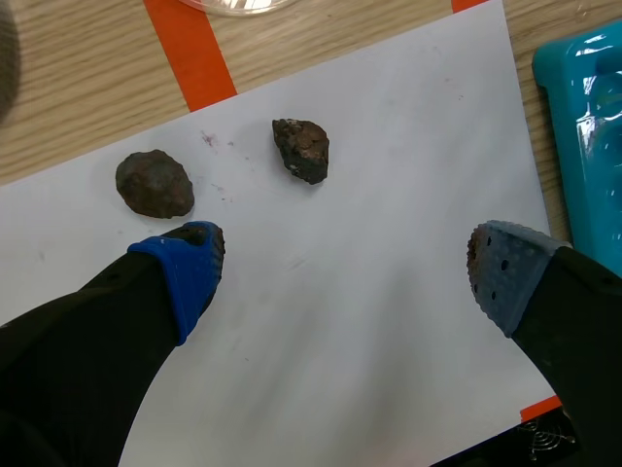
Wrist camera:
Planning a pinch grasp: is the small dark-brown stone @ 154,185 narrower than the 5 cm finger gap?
Yes
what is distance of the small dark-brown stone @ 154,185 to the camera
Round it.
Approximately 14 cm.
